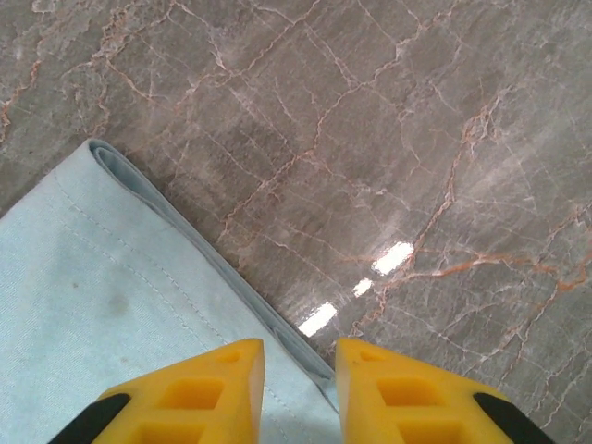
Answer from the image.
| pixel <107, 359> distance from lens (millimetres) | 133 |
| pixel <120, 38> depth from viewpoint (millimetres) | 116 |
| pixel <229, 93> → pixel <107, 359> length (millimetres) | 107 |
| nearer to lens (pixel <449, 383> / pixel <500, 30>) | pixel <449, 383> |
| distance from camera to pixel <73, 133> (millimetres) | 119 |
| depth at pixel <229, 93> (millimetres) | 123 |
